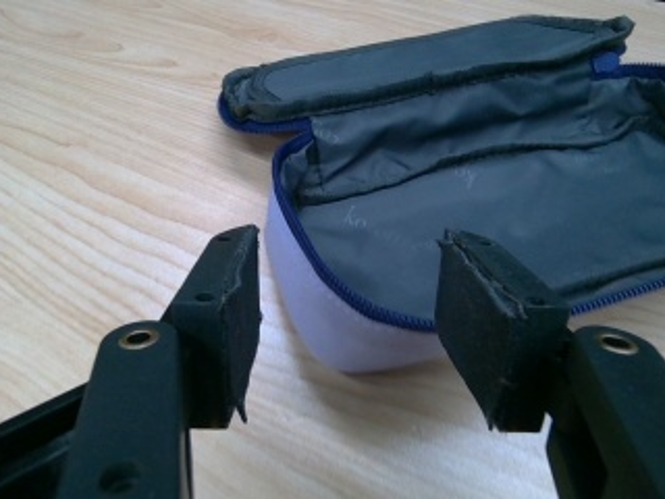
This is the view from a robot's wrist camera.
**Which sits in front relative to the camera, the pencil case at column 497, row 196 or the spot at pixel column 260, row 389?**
The spot at pixel column 260, row 389 is nearer the lens.

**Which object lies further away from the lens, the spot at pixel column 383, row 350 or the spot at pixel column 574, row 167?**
The spot at pixel column 574, row 167 is the farther one.

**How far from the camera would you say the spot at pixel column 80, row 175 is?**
The camera is 236 millimeters from the spot at pixel column 80, row 175.

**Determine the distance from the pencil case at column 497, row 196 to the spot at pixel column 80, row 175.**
Approximately 216 millimeters.

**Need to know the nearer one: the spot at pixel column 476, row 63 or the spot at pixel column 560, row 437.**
The spot at pixel column 560, row 437 is closer to the camera.

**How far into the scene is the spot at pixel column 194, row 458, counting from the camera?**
I'd say 153 millimeters.

